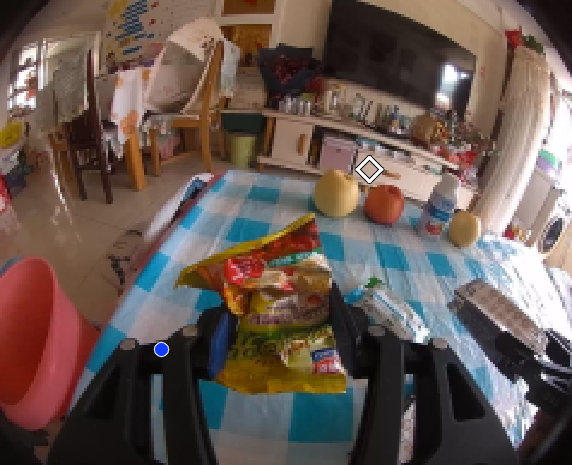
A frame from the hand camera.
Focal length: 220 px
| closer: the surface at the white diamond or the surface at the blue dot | The surface at the blue dot. |
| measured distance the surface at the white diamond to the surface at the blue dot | 1.475 m. |
